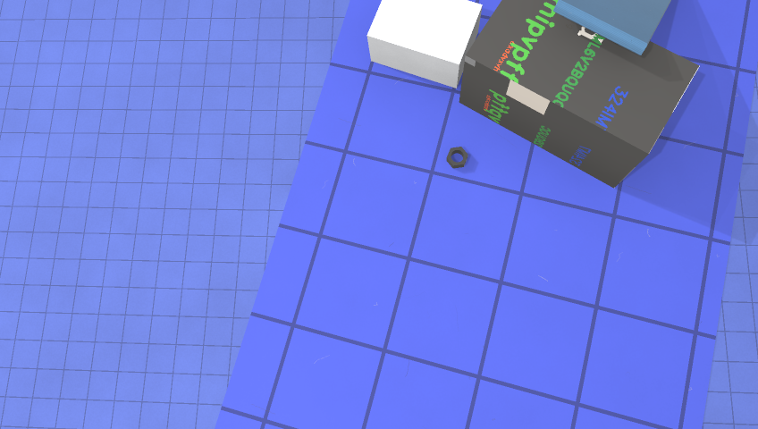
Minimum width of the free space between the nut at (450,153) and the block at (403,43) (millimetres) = 35
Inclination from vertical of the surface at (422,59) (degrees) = 0
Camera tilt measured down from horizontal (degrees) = 75
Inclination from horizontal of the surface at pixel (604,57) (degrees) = 0
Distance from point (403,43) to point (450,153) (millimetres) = 60
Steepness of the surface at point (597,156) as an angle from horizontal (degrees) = 90
